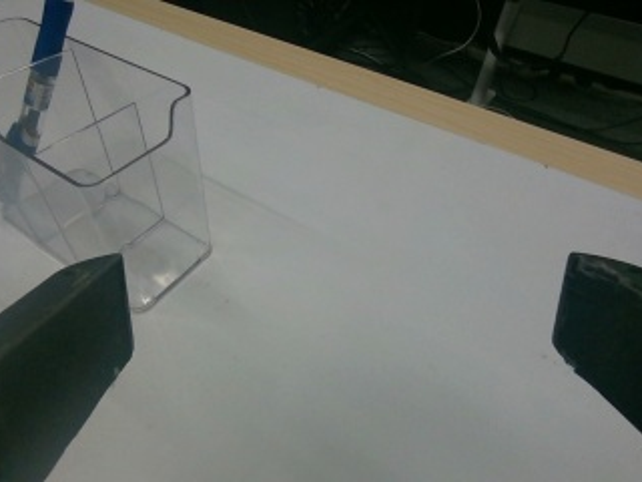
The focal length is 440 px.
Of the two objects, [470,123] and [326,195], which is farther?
[470,123]

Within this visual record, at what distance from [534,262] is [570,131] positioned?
1534 millimetres

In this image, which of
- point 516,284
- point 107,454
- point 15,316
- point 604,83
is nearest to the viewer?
point 15,316

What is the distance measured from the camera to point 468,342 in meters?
0.222

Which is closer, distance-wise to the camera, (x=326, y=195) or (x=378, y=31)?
(x=326, y=195)

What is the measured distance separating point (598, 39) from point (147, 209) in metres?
1.623

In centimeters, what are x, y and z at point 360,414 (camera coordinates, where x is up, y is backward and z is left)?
(-7.7, -19.2, -1.7)

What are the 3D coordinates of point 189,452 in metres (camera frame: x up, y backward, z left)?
(-0.087, -0.175, 0.054)

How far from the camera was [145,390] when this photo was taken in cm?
19.1

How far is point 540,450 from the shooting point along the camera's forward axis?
189 millimetres

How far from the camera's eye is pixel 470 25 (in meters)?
1.662

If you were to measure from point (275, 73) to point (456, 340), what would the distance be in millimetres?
296

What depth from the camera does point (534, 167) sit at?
1.075 ft

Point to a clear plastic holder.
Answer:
(65,151)

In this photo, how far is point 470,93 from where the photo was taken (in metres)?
1.667

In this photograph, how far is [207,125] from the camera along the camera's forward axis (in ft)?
1.104

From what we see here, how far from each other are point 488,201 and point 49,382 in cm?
28.4

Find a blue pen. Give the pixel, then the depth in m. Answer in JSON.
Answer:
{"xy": [37, 91], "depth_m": 0.205}

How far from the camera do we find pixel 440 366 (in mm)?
212
